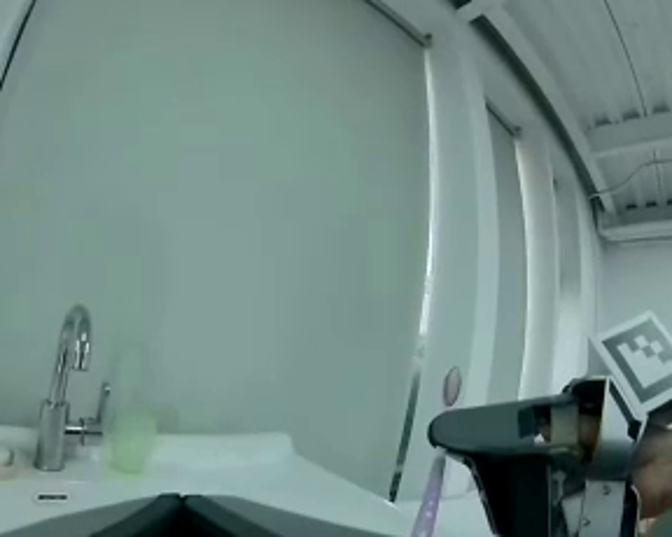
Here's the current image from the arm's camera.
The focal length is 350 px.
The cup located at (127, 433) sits 0.435 m from the camera.
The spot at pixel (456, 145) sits 1.587 m from the camera.
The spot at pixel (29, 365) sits 0.471 m from the camera.
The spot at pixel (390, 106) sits 1.451 m from the camera.
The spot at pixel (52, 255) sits 0.538 m from the camera.
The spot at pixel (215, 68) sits 0.887 m from the camera.
